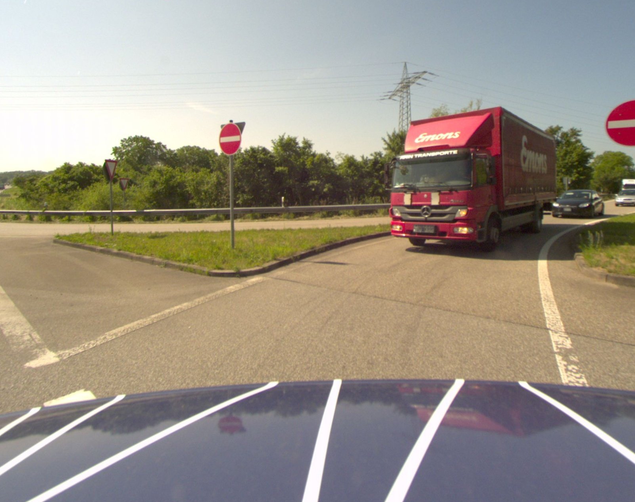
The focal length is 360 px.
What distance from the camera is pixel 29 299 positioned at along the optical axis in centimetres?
643

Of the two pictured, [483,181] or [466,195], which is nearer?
[466,195]

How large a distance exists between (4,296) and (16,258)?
193 inches

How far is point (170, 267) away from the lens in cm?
799

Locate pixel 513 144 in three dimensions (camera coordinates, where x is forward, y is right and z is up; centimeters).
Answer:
(920, 535, 287)

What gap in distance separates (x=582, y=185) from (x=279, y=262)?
64.2m

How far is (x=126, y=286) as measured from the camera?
6.92m

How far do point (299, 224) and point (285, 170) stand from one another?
7.29 m

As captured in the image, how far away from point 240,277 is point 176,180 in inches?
960

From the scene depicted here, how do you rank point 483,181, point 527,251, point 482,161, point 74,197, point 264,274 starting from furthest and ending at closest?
point 74,197 → point 527,251 → point 483,181 → point 482,161 → point 264,274

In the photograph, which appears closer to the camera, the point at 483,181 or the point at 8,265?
the point at 483,181

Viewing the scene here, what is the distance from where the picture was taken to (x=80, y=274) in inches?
323

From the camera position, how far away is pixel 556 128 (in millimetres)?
55518

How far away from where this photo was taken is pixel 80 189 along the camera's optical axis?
46534 mm

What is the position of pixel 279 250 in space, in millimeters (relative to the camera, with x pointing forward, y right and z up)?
(9113, -891, 50)

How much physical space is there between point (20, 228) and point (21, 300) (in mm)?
17824

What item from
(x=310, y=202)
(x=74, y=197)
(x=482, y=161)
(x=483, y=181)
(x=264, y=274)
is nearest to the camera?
(x=264, y=274)

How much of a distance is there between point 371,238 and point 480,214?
4220mm

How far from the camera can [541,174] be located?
1161 centimetres

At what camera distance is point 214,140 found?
8293 millimetres

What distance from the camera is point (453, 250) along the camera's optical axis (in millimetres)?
10094

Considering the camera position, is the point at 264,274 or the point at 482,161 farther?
the point at 482,161

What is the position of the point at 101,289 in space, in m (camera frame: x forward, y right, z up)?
(6.83, -3.81, -0.64)
